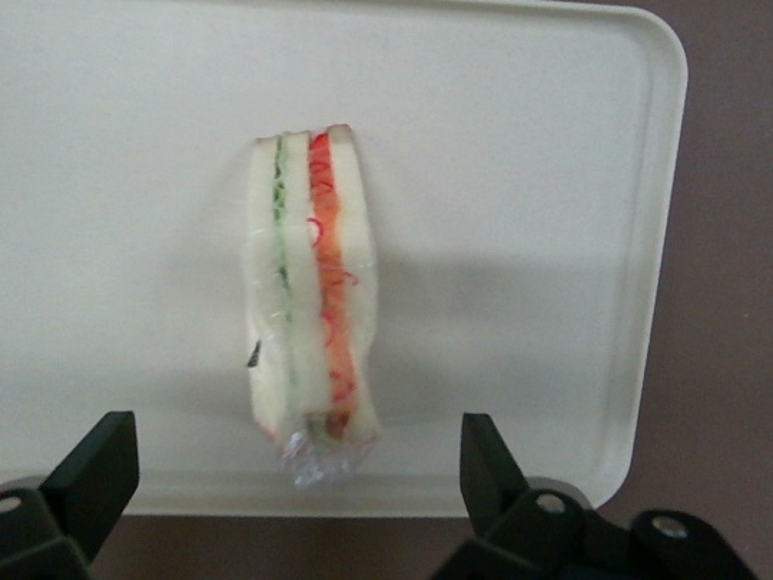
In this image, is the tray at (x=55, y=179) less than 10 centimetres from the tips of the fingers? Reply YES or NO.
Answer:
NO
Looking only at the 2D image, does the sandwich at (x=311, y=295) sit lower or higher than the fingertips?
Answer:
The sandwich at (x=311, y=295) is higher in the 2D image.
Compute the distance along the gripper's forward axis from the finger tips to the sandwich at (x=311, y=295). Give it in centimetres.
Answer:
Close to 7.4 centimetres.
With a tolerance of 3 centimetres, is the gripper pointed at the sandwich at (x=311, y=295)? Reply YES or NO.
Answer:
YES
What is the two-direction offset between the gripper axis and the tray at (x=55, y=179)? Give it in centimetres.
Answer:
Shift 12.5 centimetres to the left and 6.5 centimetres up.
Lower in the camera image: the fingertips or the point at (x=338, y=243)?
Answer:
The fingertips are lower in the camera image.
